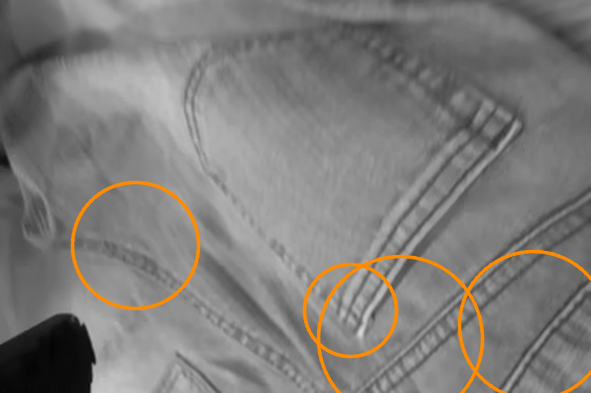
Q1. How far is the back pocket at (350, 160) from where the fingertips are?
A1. Approximately 15.4 cm.

